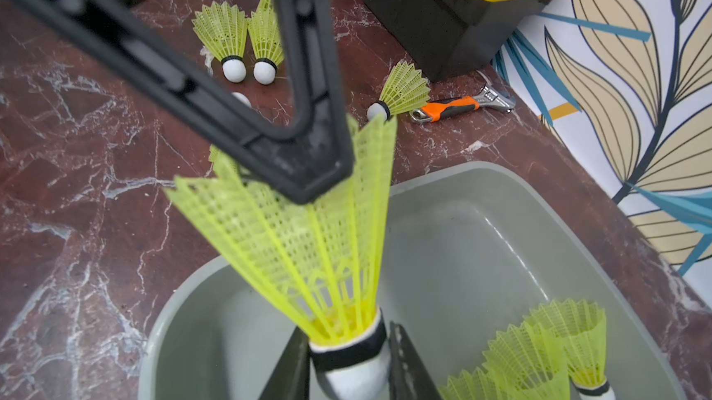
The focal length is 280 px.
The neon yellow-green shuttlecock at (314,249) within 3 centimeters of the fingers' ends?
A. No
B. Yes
A. No
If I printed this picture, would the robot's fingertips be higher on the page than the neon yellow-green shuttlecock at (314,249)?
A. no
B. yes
A. no
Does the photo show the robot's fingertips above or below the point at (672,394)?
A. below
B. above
B. above
